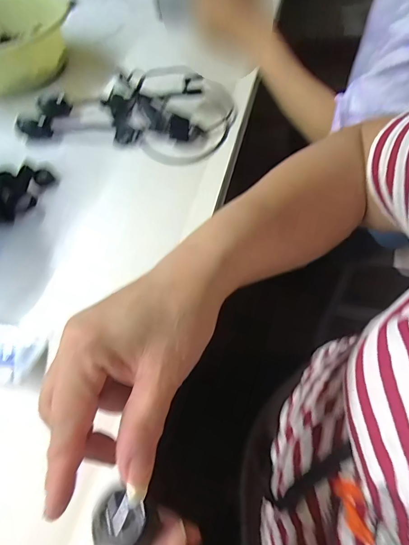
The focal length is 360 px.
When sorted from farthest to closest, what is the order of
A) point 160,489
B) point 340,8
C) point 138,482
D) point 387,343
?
point 340,8 > point 160,489 > point 387,343 > point 138,482

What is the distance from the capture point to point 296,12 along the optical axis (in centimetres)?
111.0

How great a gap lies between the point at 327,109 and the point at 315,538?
19.09 inches

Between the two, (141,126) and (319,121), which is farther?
(319,121)

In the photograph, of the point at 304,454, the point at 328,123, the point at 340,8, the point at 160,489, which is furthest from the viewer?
the point at 340,8

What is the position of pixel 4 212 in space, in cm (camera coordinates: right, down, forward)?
(-22.1, -6.7, 39.7)

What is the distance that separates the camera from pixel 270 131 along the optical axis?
0.876 metres

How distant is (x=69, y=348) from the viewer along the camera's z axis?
0.166 m

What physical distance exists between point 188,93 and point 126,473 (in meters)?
0.454

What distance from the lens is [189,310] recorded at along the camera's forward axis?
17.9cm

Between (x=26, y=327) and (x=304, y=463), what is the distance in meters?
0.257

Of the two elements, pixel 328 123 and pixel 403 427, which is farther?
pixel 328 123

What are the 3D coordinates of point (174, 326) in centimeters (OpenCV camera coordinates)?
(-1.4, 2.6, 17.3)

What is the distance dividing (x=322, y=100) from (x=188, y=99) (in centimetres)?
18.3

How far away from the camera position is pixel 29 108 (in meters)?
0.485

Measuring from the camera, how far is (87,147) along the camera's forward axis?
453 mm

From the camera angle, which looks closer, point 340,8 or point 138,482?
point 138,482

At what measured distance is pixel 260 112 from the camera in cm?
84.6

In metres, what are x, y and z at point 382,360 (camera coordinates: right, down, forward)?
(0.107, 0.053, 0.217)

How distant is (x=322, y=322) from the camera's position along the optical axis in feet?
2.876

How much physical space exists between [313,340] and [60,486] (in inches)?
30.77

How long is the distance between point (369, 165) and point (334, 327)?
66.2cm

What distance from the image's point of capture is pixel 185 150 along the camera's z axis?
0.440 metres
